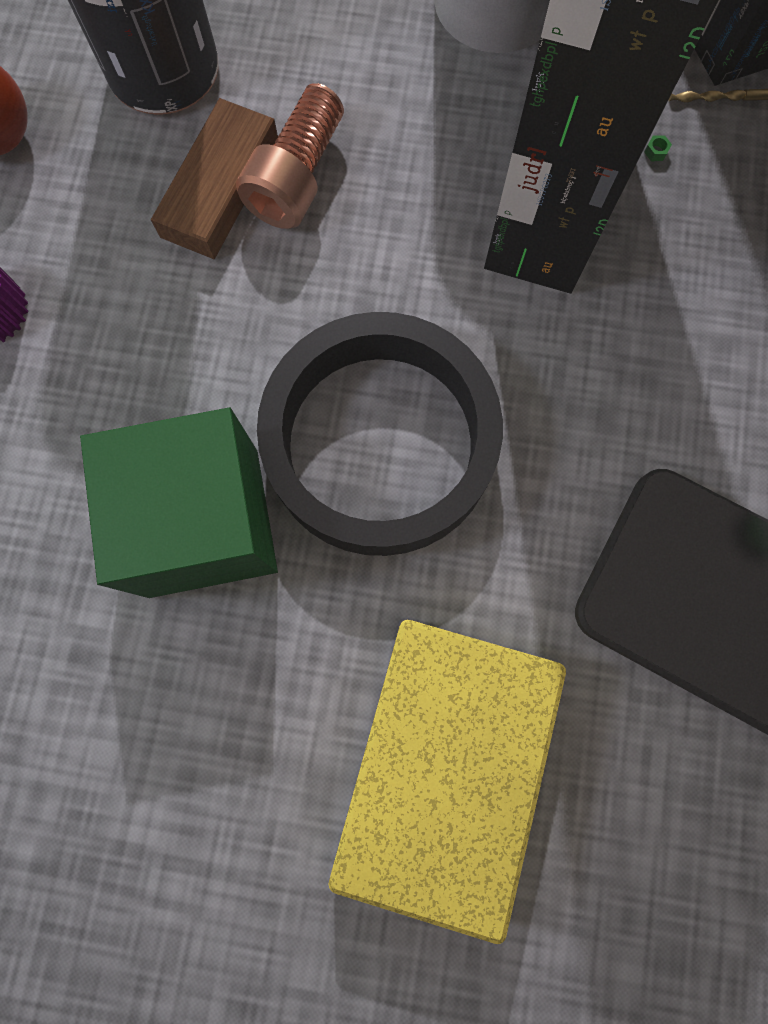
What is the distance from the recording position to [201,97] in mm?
326

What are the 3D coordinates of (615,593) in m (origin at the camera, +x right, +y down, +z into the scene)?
(0.090, 0.032, 0.274)

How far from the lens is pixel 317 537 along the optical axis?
0.944ft

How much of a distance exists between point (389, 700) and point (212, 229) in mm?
209

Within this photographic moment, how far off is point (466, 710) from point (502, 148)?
9.92 inches

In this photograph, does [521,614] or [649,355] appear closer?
[521,614]

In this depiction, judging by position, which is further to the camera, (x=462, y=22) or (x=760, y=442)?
(x=462, y=22)

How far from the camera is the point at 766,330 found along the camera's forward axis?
0.306 m

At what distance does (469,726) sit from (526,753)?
0.071 ft

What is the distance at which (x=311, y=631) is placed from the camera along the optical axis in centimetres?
28.0

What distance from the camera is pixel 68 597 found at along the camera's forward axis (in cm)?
28.3

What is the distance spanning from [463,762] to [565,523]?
0.105m

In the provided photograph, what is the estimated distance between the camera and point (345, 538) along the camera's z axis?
0.863 ft

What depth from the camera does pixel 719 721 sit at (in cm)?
27.2

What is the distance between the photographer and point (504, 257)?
299 mm

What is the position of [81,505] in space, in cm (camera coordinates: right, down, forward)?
(-12.5, -0.3, 29.1)

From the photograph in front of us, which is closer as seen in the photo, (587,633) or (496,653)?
(496,653)
